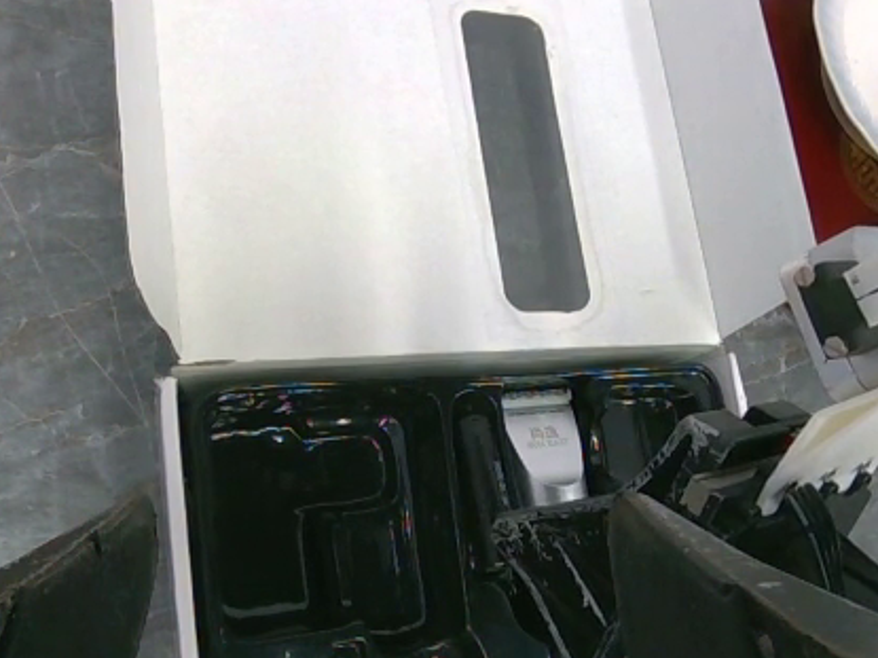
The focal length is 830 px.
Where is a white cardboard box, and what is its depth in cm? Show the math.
Location: (309, 208)
Edge pixels: (123, 138), (783, 114)
Apparent size = sqrt((783 - 123)^2 + (138 - 114)^2) = 660 px
Real size: about 29.0 cm
Depth = focal length * real size / apparent size = 830 * 29.0 / 660 = 36.5 cm
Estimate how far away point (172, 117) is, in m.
0.331
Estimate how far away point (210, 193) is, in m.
0.330
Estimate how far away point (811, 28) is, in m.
0.544
